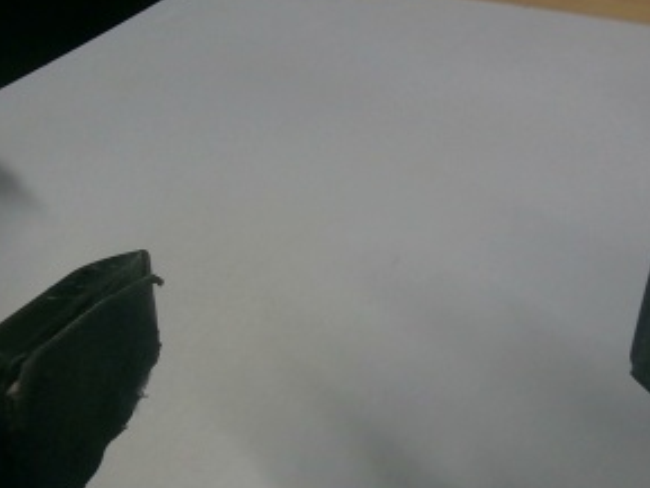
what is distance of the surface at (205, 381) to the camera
roughly 0.215 m
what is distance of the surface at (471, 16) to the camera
roughly 0.370 m
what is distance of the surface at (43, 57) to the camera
roughly 0.579 m
